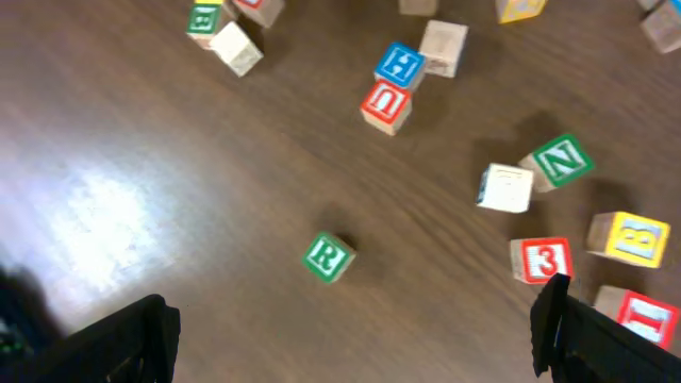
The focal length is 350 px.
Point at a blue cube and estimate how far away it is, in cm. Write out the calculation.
Location: (400, 67)
Edges: (383, 58), (421, 77)
Apparent size = sqrt((421 - 383)^2 + (77 - 58)^2) = 42 px
Actual size ≈ 3.5 cm
Distance = focal length * actual size / apparent size = 350 * 3.5 / 42 = 29.2 cm
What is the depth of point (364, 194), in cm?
29.9
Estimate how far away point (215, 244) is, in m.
0.324
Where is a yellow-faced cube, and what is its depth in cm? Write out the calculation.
Location: (628, 237)
Edges: (621, 260), (633, 215)
Apparent size = sqrt((633 - 621)^2 + (260 - 215)^2) = 47 px
Actual size ≈ 3.1 cm
Distance = focal length * actual size / apparent size = 350 * 3.1 / 47 = 23.1 cm
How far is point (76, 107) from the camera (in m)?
0.383
